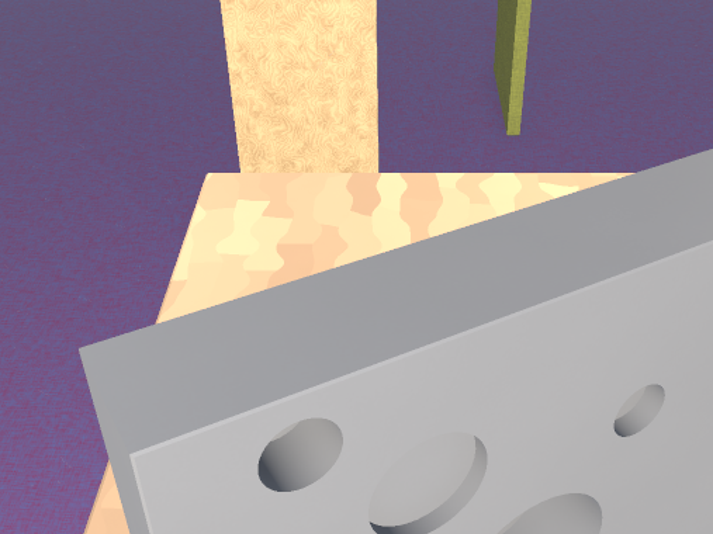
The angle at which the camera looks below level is 34°.
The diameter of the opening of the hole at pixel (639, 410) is 1.5 centimeters.
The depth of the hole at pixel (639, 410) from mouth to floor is 0.6 centimeters.
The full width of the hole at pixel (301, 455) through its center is 1.6 centimeters.
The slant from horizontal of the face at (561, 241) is 0°.
